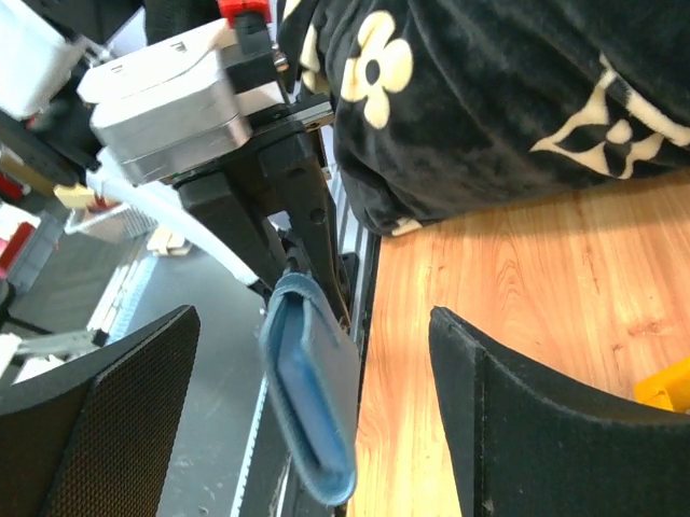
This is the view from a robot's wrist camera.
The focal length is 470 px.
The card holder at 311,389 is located 4 centimeters from the end effector's fingertips.
